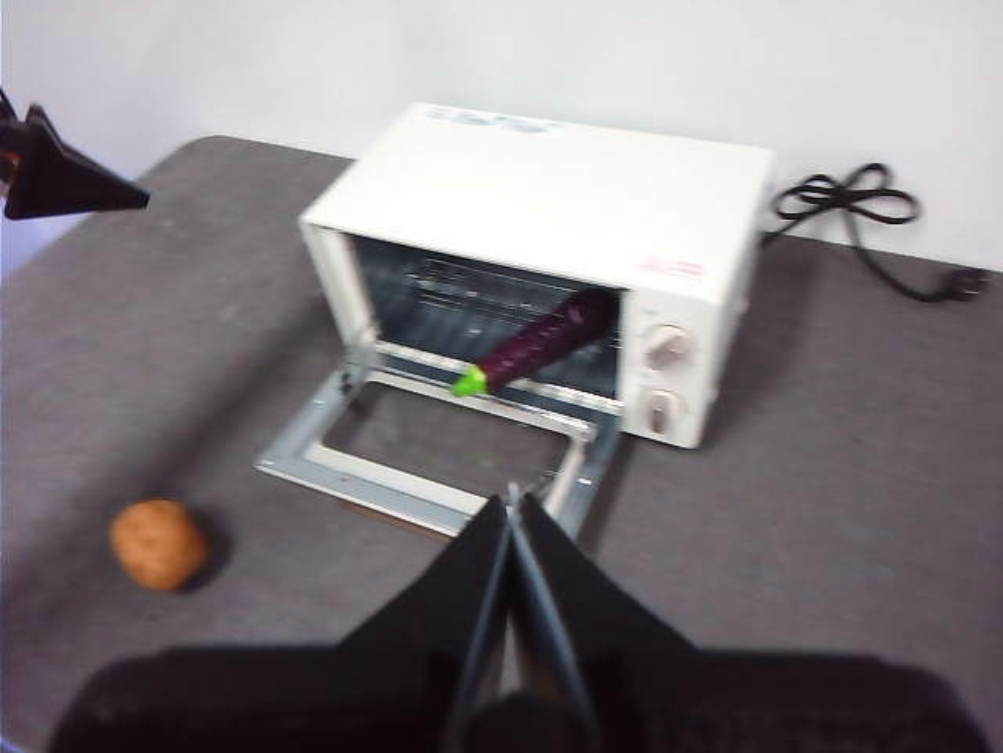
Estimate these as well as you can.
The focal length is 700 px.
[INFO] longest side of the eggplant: 6.0 inches
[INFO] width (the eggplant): 1.4 inches
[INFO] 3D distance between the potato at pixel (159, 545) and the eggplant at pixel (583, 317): 15.5 inches
